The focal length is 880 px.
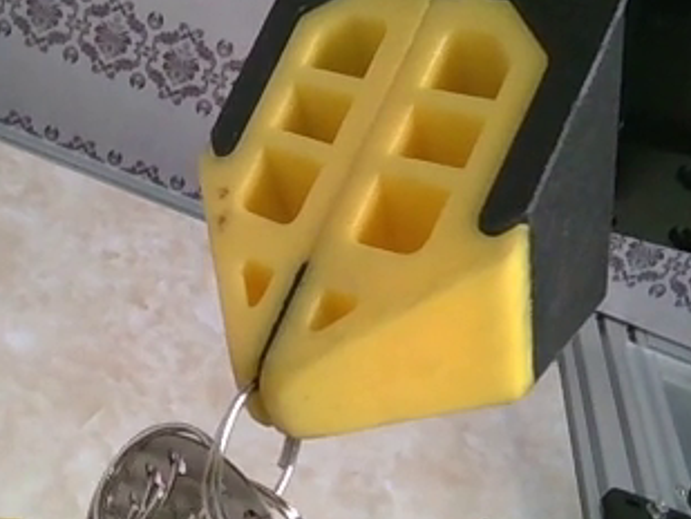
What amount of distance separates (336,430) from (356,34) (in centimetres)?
5.9

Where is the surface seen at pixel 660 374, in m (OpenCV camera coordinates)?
(0.262, 0.096, 0.770)

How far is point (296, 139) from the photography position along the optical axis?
12.9 centimetres

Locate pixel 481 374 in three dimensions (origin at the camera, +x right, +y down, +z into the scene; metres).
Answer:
(0.019, 0.016, 0.125)

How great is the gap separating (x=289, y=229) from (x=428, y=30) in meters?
0.035

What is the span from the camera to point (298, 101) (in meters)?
0.133

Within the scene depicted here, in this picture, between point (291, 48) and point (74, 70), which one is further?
point (74, 70)

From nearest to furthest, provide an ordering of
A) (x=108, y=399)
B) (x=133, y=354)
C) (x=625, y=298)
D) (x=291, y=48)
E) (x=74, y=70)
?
(x=291, y=48), (x=108, y=399), (x=133, y=354), (x=74, y=70), (x=625, y=298)

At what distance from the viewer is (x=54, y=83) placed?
2.378ft

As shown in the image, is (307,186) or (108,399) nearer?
(307,186)

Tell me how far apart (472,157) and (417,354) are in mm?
27

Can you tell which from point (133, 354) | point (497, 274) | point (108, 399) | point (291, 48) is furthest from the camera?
point (133, 354)

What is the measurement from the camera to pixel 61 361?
51.5 centimetres

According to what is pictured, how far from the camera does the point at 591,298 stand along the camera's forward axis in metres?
0.147

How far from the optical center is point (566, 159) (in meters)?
0.117

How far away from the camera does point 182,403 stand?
20.83 inches

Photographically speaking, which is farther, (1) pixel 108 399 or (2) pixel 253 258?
(1) pixel 108 399

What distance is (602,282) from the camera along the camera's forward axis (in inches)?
5.90

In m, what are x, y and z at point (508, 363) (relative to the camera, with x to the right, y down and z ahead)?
(0.022, 0.014, 0.124)

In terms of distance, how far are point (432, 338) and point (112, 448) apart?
404 mm

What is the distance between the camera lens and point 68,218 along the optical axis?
61.6 cm

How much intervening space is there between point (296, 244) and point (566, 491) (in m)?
0.535

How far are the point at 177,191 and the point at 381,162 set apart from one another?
0.655m
